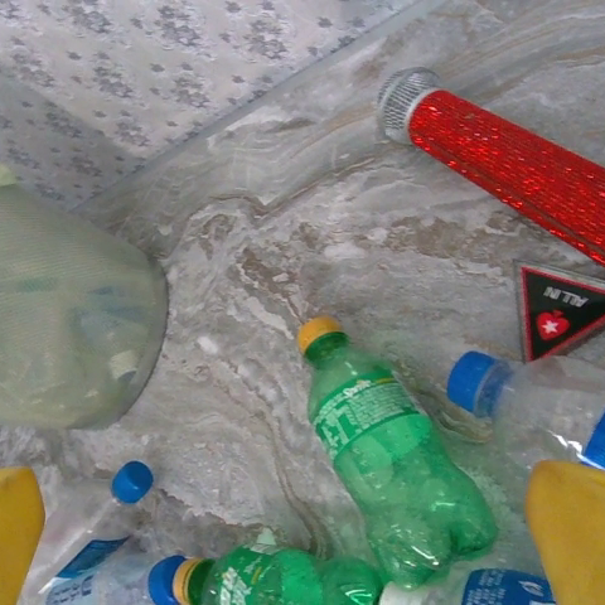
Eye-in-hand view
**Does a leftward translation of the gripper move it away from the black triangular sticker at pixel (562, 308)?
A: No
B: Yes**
B

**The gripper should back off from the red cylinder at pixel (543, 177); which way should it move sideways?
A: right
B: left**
B

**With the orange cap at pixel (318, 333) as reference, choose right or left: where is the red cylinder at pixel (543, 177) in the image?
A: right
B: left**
A

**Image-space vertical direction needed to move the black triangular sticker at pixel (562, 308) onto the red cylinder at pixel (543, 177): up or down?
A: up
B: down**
A

